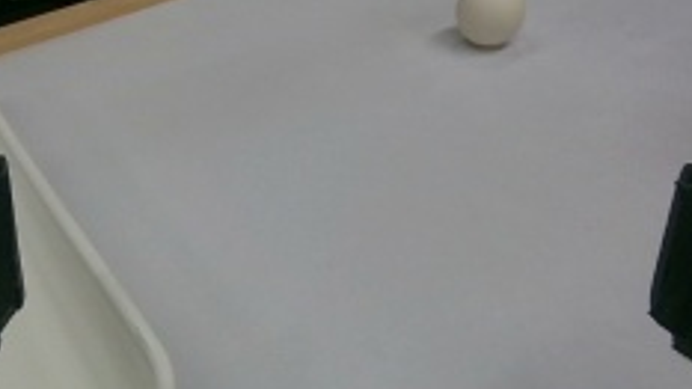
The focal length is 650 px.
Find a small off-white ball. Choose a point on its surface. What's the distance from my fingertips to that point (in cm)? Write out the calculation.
Where the fingertips would meet: at (334, 197), depth ~ 11.2 cm
Small off-white ball: at (491, 1), depth ~ 37.1 cm
Ahead = object depth - fingertip depth = 37.1 - 11.2 = 25.9 cm
Right of the fingertips ~ 11.5 cm
Down from the fingertips ~ -9.8 cm
Distance = sqrt(ahead**2 + right**2 + down**2) = sqrt(25.9**2 + 11.5**2 + (-9.8)**2) = 30.0 cm
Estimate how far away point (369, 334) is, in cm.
23.0
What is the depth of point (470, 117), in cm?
33.4
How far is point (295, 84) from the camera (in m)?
0.37
